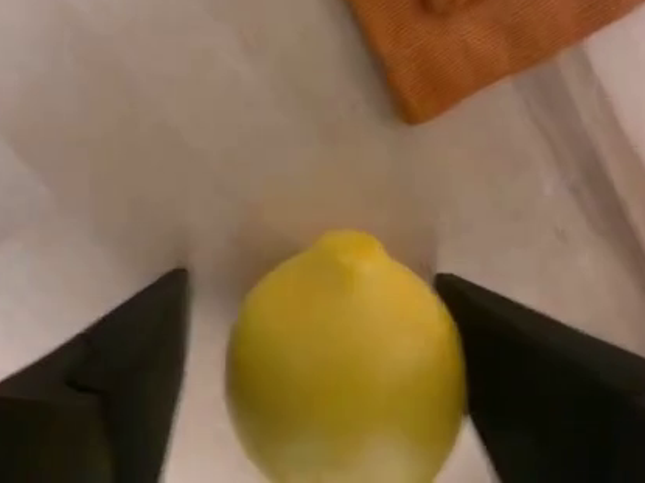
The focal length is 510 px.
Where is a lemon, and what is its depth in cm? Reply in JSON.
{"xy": [344, 356], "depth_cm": 8.1}
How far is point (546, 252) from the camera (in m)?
0.117
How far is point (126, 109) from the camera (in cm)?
9.8
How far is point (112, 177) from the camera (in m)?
0.104
